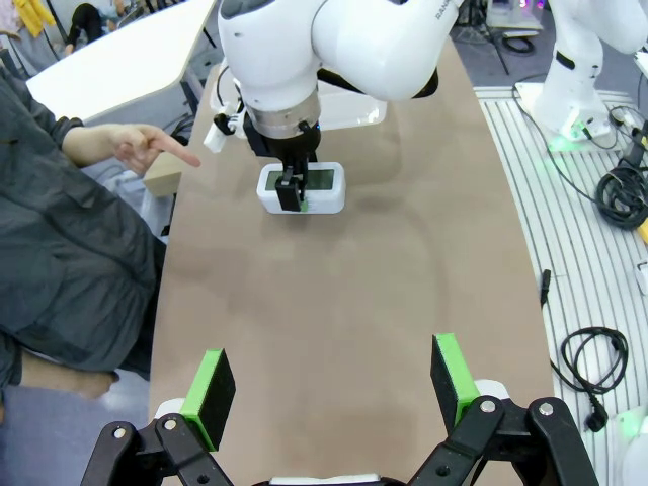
What's the depth to the point at 511,63, in centimetres? Format: JSON

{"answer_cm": 194.3}

Of the clock at 323,180 and the point at 45,60, which one is farther from the camera? Format: JSON

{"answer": "point at 45,60"}

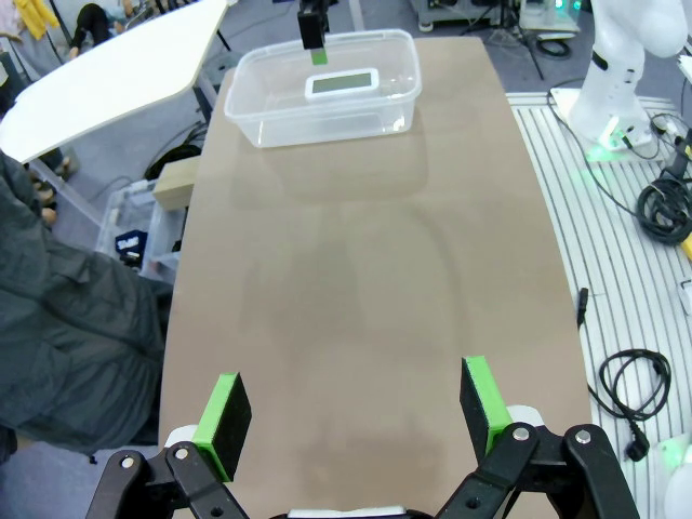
What's the depth to the clock at 341,83, in centimetres? Format: JSON

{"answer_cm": 68.0}

Of the point at 406,319 and the point at 249,38, which one is farther from the camera? Format: JSON

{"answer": "point at 249,38"}

